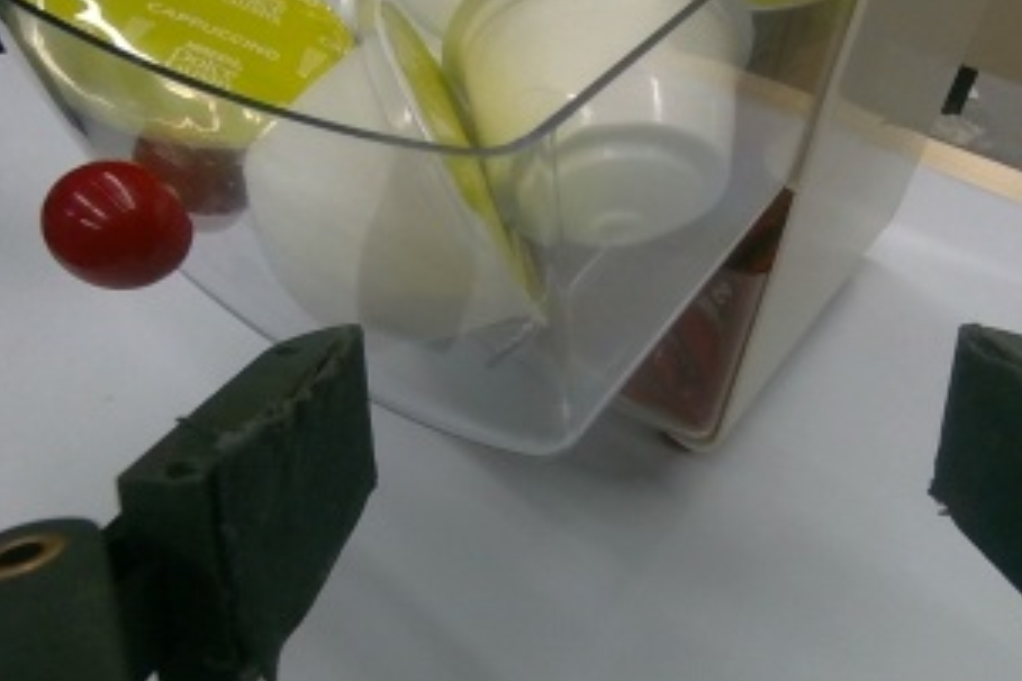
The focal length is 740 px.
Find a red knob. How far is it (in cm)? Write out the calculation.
Position in the image: (112, 227)
Edge pixels: (69, 272), (163, 179)
Apparent size = sqrt((163 - 69)^2 + (272 - 179)^2) = 132 px
True size: about 1.7 cm
Distance = focal length * true size / apparent size = 740 * 1.7 / 132 = 9.5 cm
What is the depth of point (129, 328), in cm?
24.2
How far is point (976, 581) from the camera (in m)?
0.200
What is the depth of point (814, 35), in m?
0.128
